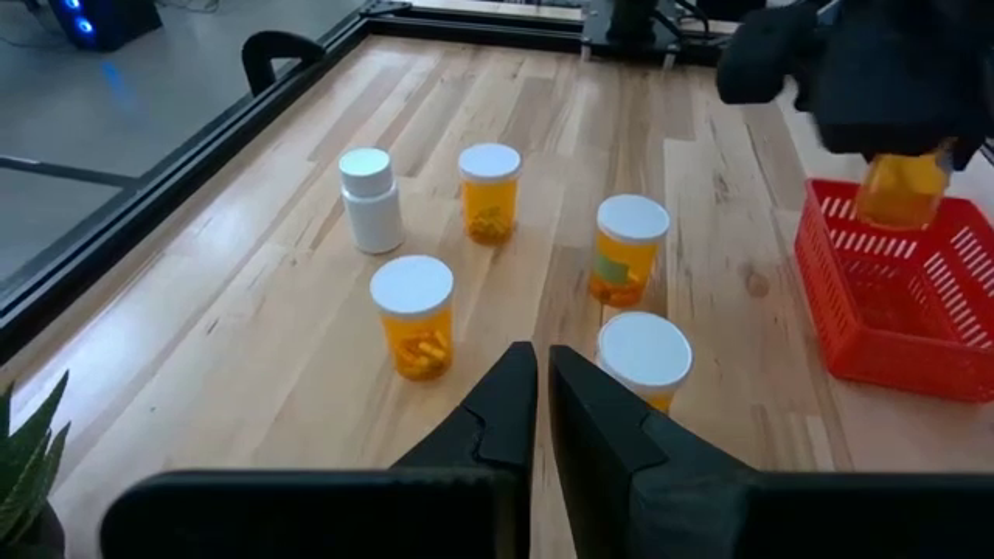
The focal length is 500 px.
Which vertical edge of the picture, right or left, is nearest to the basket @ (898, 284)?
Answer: right
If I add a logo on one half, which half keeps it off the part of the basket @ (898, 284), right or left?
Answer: left
